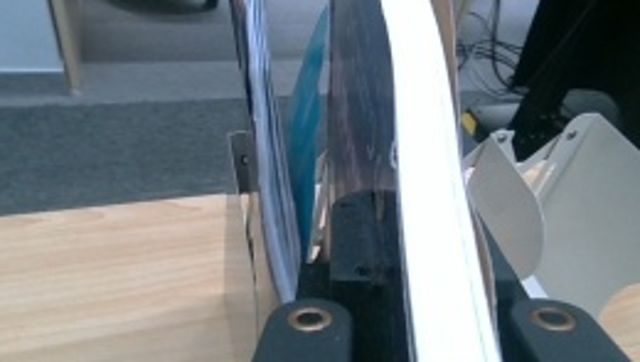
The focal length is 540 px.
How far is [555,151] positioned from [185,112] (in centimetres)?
132.7

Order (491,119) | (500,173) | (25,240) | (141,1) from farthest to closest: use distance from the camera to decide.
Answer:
(141,1), (491,119), (25,240), (500,173)

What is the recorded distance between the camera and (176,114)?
160.5 centimetres

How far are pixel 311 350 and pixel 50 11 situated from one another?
1.600 metres

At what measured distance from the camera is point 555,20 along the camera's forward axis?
152.8 centimetres

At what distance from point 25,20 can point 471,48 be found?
149.3 cm

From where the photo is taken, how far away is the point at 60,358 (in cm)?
39.0

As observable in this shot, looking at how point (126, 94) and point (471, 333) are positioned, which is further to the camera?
point (126, 94)

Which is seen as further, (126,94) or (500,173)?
(126,94)

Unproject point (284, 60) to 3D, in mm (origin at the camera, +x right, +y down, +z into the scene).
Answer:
(-120, -411, 1858)

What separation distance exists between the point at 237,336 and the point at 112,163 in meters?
1.137

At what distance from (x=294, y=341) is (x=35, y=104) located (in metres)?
1.688

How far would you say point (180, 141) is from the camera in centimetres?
152.3

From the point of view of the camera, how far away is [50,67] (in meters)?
1.543

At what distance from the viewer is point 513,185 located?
0.390 m

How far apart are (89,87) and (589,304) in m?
1.542

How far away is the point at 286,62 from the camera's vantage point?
185.2 cm

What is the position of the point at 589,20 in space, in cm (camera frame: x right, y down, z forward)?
(74.4, -44.1, 145.4)

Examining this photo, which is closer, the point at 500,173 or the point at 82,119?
the point at 500,173

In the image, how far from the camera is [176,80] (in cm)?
171.9

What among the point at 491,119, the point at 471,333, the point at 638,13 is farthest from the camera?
the point at 491,119

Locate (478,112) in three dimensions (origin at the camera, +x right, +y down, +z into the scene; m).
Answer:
(0.540, -0.233, 1.802)

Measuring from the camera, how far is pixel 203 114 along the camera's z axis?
1.623 meters
